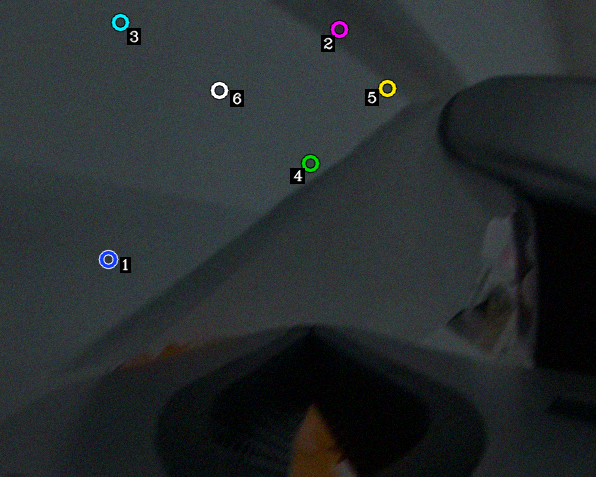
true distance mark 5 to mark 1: 40 inches.
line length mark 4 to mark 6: 14 inches.
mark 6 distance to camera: 24 inches.
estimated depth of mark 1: 15 inches.
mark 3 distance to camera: 16 inches.
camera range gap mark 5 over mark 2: 8 inches.
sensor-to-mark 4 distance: 33 inches.
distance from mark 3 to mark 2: 24 inches.
